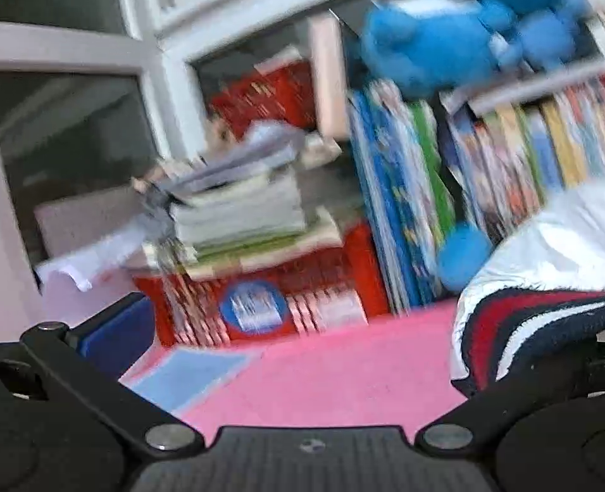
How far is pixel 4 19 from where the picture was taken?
55.2cm

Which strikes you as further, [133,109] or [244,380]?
[133,109]

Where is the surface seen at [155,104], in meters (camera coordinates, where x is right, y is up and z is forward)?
(-0.276, 0.258, 0.822)

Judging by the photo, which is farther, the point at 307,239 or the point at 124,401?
the point at 307,239

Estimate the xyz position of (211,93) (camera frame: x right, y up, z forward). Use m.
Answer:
(-0.173, 0.285, 0.849)

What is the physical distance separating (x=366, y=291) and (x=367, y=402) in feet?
0.597

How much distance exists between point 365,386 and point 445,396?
9.1cm

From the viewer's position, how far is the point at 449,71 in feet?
1.679

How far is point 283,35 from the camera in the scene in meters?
0.761

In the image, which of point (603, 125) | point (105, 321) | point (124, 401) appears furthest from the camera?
point (603, 125)

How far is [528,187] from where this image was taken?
52.3 centimetres

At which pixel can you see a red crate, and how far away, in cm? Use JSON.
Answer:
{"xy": [268, 299], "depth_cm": 61.6}

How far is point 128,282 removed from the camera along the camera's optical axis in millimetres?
676

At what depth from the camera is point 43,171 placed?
1.950 feet

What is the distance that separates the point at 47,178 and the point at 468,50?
1.923ft

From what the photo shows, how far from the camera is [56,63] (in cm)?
61.0

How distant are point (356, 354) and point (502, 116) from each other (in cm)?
32.5

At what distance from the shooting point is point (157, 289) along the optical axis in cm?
66.7
